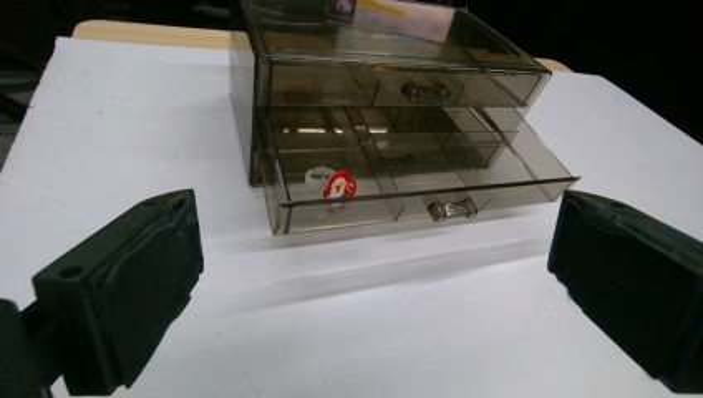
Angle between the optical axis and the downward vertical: 46 deg
